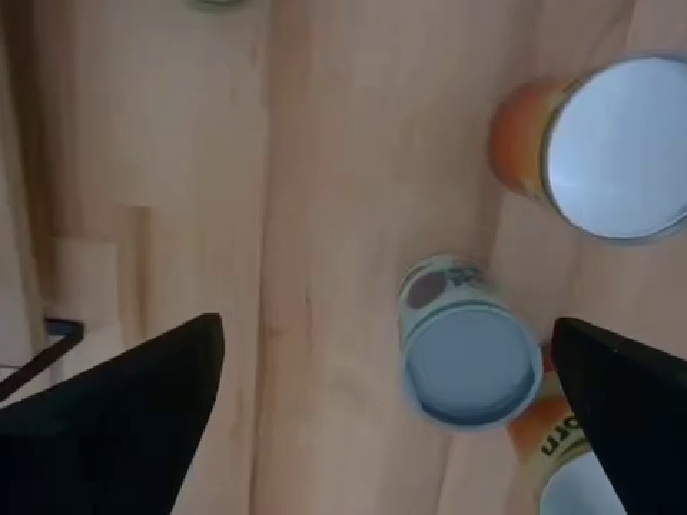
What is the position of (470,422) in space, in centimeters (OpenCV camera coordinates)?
(6.0, 7.8, 21.6)

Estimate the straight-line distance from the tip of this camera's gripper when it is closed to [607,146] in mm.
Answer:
115

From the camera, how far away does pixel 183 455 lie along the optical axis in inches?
3.42

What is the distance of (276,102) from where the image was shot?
0.264 m

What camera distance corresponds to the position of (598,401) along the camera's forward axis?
9.0 centimetres

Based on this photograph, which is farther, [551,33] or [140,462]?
[551,33]

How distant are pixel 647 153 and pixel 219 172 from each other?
216 mm

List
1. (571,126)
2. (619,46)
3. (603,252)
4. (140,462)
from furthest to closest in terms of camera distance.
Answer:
(603,252) > (619,46) > (571,126) > (140,462)

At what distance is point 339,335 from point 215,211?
0.110 m

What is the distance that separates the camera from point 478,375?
0.214 m

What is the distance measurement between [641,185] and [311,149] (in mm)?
169

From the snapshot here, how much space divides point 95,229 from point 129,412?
0.258 m

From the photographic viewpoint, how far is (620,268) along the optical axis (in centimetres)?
27.5

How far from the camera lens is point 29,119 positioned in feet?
0.904

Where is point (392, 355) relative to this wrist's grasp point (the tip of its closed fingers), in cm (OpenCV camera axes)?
(1.9, 4.4, 19.3)

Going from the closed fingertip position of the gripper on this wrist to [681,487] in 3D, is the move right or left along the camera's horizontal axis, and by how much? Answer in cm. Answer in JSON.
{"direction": "right", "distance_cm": 4.0}

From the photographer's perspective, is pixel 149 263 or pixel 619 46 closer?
pixel 619 46

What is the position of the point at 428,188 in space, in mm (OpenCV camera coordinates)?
(50, -41, 271)

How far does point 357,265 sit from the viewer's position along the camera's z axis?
0.940 ft

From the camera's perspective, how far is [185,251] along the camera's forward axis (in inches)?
11.49

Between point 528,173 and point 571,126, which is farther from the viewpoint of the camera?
point 528,173

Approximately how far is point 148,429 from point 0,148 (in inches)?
9.10

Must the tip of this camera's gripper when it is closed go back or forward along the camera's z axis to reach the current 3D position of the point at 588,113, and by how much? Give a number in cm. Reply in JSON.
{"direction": "forward", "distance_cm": 5.1}

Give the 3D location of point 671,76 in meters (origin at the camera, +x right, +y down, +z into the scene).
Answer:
(0.113, -0.062, 0.154)

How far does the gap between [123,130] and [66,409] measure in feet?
0.819

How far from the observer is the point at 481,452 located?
1.040 ft

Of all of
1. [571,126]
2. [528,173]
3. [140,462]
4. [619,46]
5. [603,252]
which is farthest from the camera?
[603,252]
